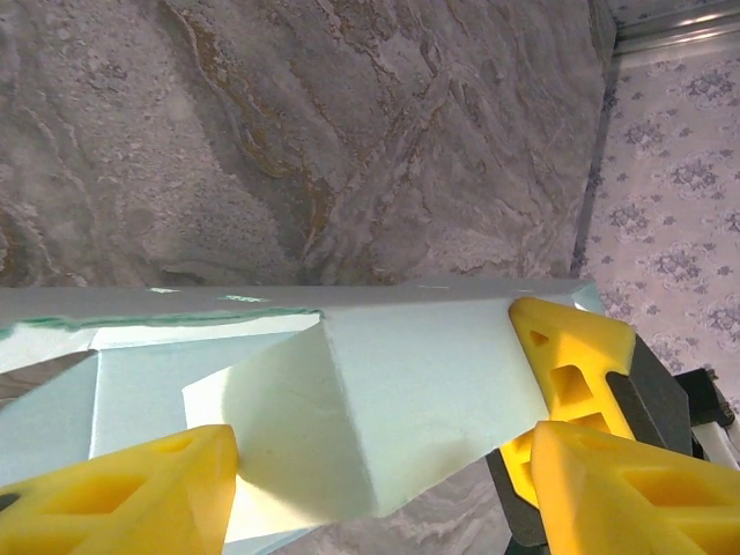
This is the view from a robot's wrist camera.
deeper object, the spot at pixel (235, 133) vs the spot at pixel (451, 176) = the spot at pixel (451, 176)
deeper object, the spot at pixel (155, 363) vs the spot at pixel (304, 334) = the spot at pixel (155, 363)
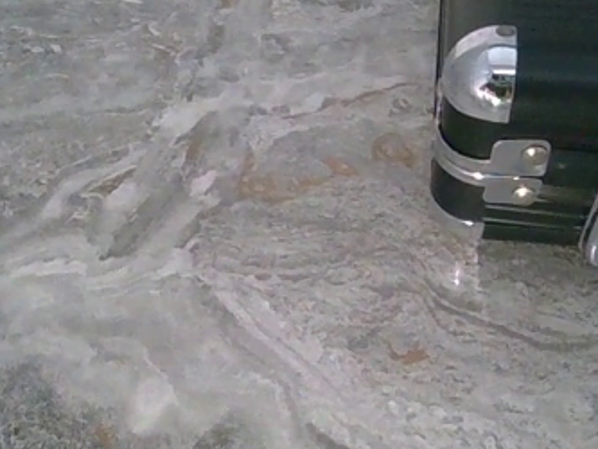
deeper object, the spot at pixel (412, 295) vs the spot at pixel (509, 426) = the spot at pixel (412, 295)
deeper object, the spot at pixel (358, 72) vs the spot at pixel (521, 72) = the spot at pixel (358, 72)
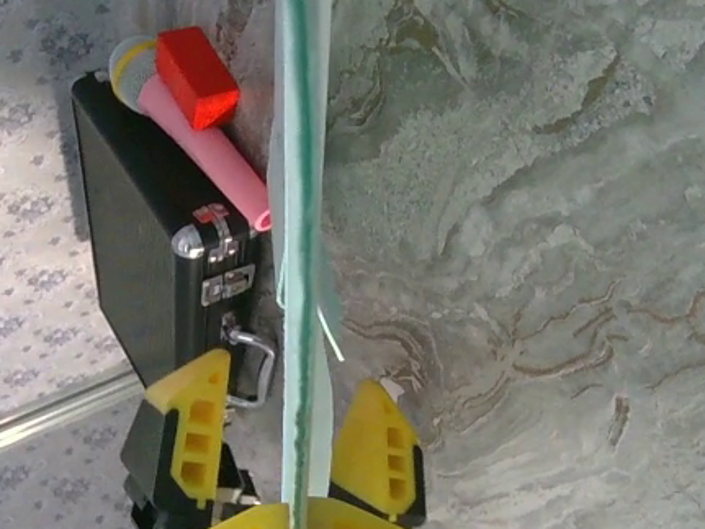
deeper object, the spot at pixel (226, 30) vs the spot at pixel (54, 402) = the spot at pixel (54, 402)
